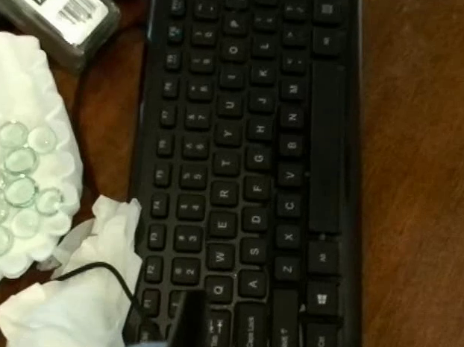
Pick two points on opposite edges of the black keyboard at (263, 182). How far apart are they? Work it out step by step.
True size ~ 13.4 cm
Edges: (132, 182), (359, 182)
Size in pixels = 359 - 132 = 227 px
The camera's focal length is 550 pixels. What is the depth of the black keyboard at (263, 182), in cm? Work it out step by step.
Depth = focal length * true size / size in pixels = 550 * 13.4 / 227 = 32.5 cm
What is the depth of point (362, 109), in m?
0.357
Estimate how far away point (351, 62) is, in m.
0.348
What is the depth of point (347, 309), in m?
0.309
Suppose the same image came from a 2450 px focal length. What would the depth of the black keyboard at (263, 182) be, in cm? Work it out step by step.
Depth = focal length * true size / size in pixels = 2450 * 13.4 / 227 = 144.6 cm
